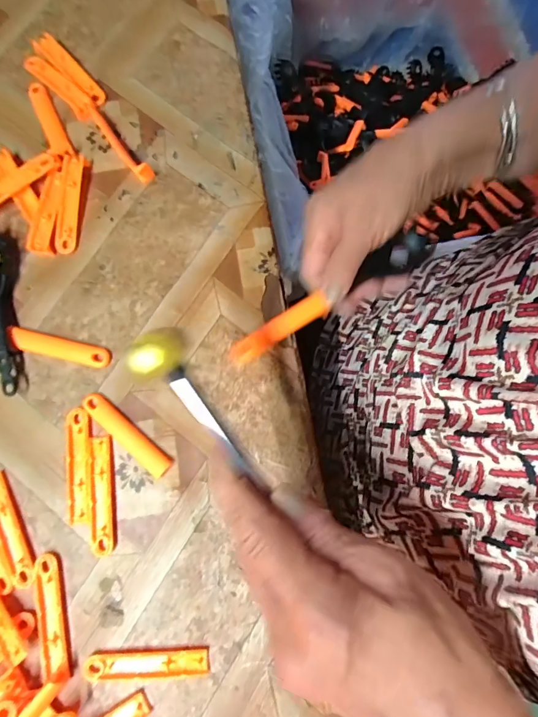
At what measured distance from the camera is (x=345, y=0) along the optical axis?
92.6 cm

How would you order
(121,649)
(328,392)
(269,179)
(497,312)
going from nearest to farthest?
1. (497,312)
2. (121,649)
3. (328,392)
4. (269,179)

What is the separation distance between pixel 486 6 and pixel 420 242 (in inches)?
36.84

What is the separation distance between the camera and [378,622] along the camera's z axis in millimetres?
149

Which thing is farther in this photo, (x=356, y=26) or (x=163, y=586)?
(x=356, y=26)

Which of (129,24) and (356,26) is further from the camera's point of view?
(356,26)

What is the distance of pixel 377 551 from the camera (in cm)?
16.9

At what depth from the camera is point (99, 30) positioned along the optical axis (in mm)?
332

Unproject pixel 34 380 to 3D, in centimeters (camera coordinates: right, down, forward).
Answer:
(-16.8, 1.6, 28.1)

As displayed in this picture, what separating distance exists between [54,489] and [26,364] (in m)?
0.091

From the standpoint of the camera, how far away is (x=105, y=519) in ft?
0.854

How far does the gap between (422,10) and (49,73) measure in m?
1.064

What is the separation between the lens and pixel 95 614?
0.831ft

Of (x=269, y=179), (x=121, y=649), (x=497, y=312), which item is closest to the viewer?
(x=497, y=312)

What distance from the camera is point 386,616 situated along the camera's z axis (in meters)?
0.151

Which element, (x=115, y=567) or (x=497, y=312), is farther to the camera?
(x=115, y=567)

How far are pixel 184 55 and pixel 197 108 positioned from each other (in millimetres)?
52

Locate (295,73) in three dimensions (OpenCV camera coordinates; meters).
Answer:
(0.052, -0.568, 0.781)

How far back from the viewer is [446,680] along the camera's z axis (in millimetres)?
148

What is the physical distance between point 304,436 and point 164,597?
0.138 meters

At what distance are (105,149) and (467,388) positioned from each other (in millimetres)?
313

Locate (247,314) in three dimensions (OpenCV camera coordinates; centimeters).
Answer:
(-1.6, -3.3, 28.7)

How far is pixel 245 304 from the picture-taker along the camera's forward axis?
0.289 metres
